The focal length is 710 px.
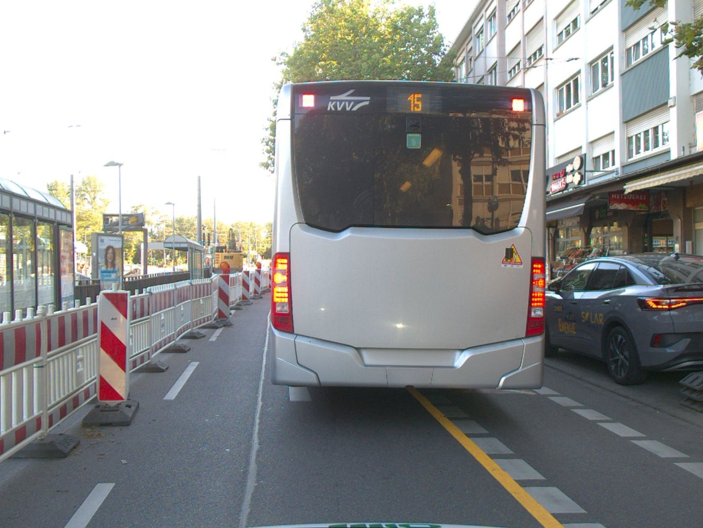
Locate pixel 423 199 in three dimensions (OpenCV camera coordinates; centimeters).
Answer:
(65, -55, 636)

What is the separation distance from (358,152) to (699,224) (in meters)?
16.1

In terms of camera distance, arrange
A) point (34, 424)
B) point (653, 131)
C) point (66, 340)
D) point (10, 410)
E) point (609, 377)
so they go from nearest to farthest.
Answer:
point (10, 410)
point (34, 424)
point (66, 340)
point (609, 377)
point (653, 131)

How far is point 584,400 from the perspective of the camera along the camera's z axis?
8.19 meters

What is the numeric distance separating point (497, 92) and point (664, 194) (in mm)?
16382

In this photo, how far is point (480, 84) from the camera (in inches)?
256

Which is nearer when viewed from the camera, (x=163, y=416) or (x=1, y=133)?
(x=163, y=416)

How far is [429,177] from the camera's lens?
630 centimetres

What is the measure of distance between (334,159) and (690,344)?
494cm

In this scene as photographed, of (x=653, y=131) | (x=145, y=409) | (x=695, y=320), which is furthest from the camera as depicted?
(x=653, y=131)

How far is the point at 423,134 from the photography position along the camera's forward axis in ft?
20.7

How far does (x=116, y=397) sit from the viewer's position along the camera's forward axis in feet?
22.7

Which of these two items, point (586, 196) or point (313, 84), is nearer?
point (313, 84)

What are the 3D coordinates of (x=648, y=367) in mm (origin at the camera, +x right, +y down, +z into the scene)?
(3630, 1205, 8703)

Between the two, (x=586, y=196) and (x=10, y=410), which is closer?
(x=10, y=410)

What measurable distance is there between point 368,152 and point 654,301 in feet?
14.5

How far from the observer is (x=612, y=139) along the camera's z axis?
81.4ft

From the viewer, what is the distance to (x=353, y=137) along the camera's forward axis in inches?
247

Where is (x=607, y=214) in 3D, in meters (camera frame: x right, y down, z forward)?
(8.90, -1.63, 24.67)

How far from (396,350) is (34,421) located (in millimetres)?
2964

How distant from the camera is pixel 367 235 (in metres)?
6.24

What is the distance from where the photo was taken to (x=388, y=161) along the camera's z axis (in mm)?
6307

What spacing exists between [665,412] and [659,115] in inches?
610
